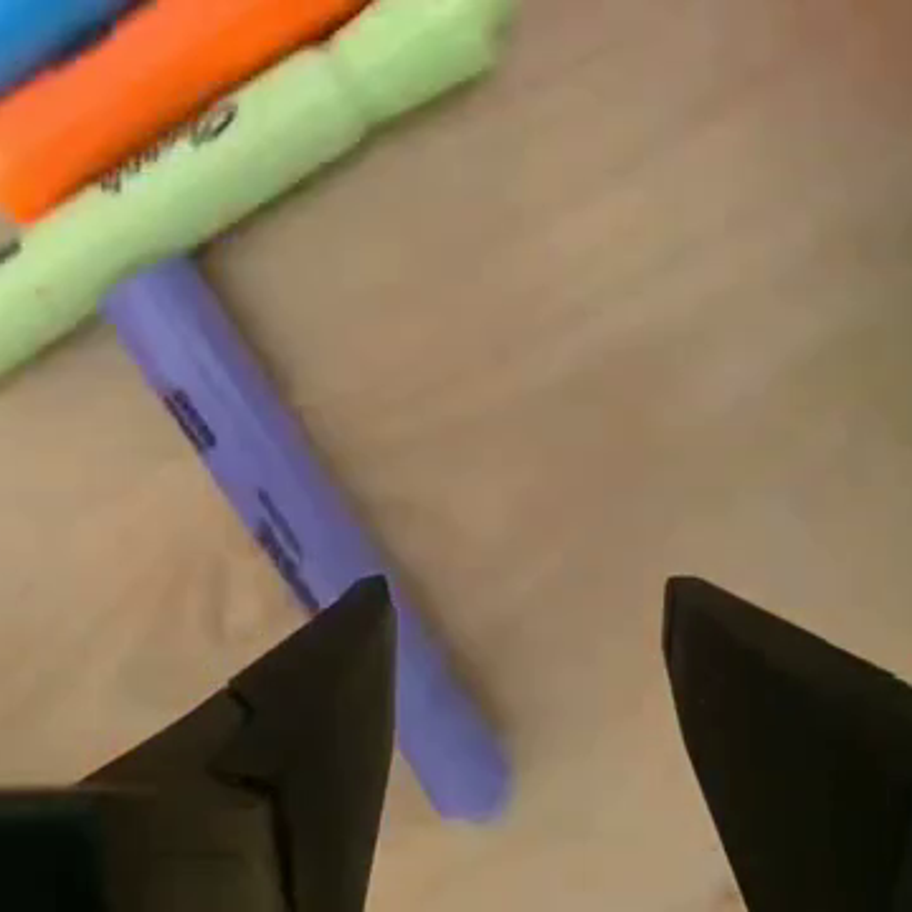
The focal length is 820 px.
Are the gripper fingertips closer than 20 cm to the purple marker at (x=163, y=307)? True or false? True
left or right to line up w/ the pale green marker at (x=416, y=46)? Left
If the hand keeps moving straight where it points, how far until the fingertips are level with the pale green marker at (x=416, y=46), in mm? 51 mm
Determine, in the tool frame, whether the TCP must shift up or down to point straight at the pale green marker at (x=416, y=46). Up
